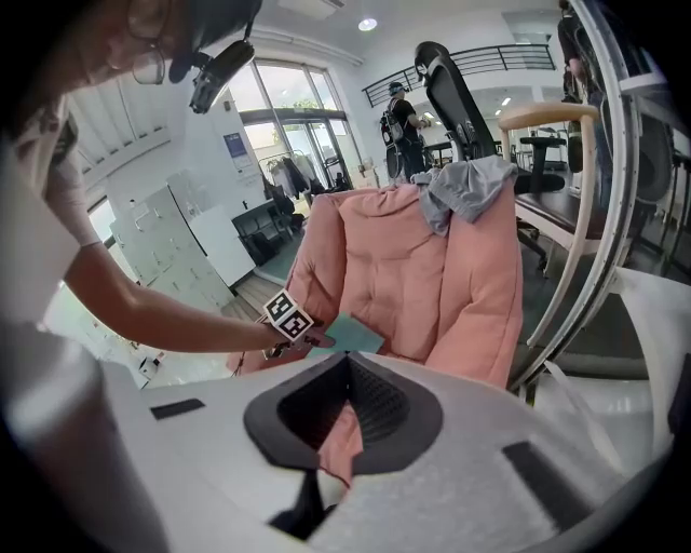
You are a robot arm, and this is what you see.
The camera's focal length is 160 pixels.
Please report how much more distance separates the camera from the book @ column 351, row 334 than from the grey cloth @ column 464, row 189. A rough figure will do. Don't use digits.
Nine inches.

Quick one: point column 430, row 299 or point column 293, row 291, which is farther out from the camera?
Point column 293, row 291.

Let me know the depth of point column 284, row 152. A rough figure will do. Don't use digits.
One hundred twenty inches.

